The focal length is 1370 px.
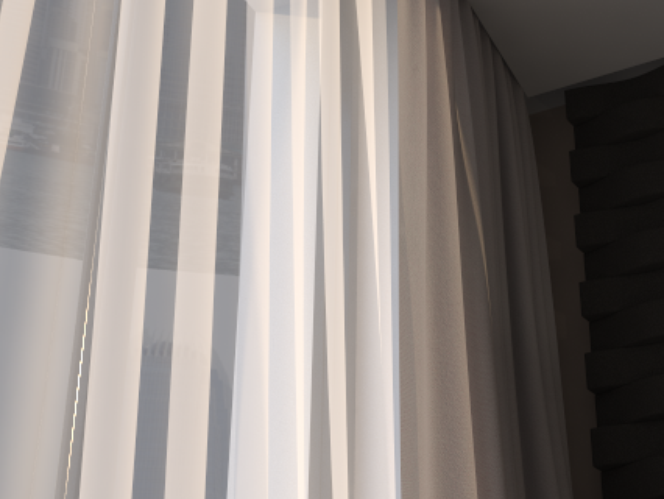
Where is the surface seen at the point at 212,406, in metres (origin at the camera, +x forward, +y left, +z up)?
(2.05, 0.17, -0.22)

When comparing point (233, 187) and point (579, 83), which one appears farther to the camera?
point (579, 83)

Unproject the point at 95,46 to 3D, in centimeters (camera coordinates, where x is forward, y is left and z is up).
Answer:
(188, 31, 27)

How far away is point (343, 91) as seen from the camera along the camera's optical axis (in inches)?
108

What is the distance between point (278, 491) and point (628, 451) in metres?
1.48

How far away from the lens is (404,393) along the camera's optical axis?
106 inches

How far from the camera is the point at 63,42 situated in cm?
178

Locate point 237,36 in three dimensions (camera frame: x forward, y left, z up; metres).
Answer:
(2.28, 0.15, 0.35)

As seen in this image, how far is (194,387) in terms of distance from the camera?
1.88 m

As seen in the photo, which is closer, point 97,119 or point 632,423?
point 97,119

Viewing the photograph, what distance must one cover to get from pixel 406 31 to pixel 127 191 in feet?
4.46

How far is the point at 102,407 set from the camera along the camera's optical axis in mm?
1711

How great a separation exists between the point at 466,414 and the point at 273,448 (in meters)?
0.71

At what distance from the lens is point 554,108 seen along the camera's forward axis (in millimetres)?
3992

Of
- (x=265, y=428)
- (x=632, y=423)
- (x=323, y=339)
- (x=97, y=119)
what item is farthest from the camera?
(x=632, y=423)

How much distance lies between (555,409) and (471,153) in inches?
28.4

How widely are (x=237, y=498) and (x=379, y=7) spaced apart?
1324 mm

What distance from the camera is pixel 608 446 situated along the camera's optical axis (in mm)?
3430

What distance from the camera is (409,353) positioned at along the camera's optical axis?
272 cm

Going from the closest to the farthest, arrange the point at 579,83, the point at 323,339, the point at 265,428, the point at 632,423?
the point at 265,428
the point at 323,339
the point at 632,423
the point at 579,83

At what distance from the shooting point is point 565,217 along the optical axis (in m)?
3.84

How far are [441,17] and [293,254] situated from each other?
1190 mm
